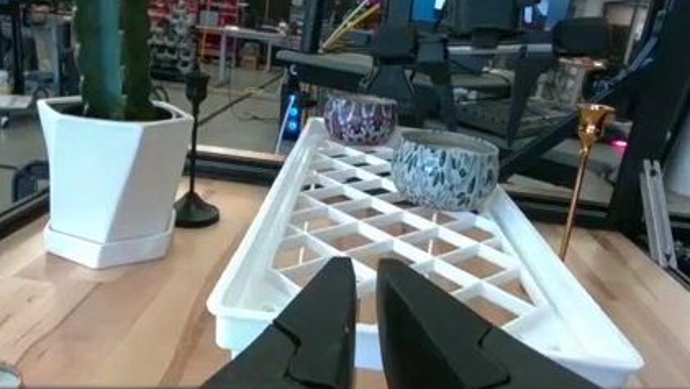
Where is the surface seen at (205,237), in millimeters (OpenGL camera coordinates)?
(-150, -46, -565)

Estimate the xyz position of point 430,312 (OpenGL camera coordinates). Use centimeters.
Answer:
(1.3, -1.8, -8.0)

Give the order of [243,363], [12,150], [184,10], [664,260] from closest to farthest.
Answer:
1. [243,363]
2. [664,260]
3. [12,150]
4. [184,10]

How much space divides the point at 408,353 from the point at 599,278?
60.1 centimetres

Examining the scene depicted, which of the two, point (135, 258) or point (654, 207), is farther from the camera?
point (654, 207)

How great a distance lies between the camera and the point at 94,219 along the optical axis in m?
0.471

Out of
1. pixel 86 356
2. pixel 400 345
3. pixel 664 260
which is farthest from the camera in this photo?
pixel 664 260

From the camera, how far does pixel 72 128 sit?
43.9 centimetres

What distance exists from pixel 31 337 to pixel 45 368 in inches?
1.62

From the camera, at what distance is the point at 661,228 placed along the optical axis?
2.295 feet

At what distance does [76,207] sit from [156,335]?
0.527ft

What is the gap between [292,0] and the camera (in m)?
4.399

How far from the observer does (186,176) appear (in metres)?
0.738

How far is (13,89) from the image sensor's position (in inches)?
135.97

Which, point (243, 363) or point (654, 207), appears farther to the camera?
point (654, 207)

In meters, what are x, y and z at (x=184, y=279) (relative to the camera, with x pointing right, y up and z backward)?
(-0.145, -0.076, -0.471)

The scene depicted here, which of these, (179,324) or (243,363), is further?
(179,324)

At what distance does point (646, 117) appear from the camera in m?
0.707

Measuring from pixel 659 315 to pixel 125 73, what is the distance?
563 millimetres

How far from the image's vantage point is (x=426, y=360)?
2.91 inches

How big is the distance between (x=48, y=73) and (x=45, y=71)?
0.050 metres

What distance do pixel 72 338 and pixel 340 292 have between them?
36.0 centimetres

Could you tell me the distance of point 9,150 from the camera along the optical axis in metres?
2.894
